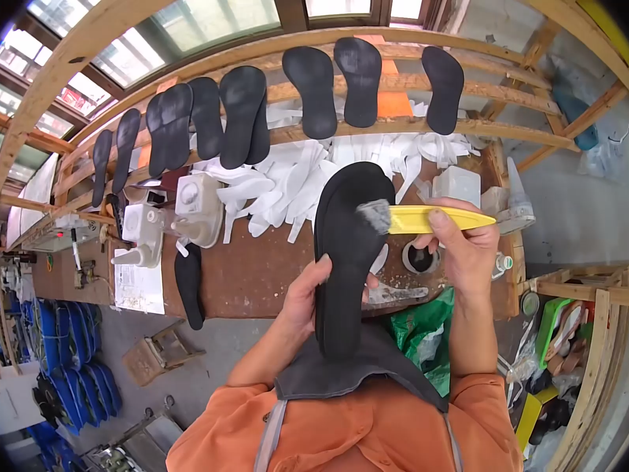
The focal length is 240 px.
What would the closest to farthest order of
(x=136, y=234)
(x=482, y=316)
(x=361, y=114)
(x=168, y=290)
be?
(x=482, y=316) → (x=361, y=114) → (x=136, y=234) → (x=168, y=290)

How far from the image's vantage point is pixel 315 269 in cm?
26.9

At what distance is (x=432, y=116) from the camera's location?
31.6 cm

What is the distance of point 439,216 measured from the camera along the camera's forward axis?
202 millimetres

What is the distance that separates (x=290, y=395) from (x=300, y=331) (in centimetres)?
9.5

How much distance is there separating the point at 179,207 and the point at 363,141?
535mm

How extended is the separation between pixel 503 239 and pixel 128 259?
45.71 inches

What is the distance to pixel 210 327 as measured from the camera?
139.2cm

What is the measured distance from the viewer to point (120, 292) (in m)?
0.724

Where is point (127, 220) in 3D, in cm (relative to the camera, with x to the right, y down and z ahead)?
(-59.9, -5.6, 60.8)

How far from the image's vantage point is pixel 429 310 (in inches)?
24.73

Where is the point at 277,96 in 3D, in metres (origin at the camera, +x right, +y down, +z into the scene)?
(-0.063, -0.235, 0.358)

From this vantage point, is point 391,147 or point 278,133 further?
point 391,147

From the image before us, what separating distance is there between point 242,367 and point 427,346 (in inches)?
26.84

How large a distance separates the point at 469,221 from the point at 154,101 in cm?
61.3

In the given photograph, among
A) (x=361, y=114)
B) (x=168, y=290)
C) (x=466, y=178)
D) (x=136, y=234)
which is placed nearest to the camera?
(x=361, y=114)

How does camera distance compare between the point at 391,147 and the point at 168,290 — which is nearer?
the point at 391,147

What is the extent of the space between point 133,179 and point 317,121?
1.232ft

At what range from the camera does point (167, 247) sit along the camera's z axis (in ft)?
2.345

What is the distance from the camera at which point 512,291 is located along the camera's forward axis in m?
0.569

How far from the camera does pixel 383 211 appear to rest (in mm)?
229

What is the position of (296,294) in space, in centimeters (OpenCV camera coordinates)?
(-2.1, 6.9, 28.1)
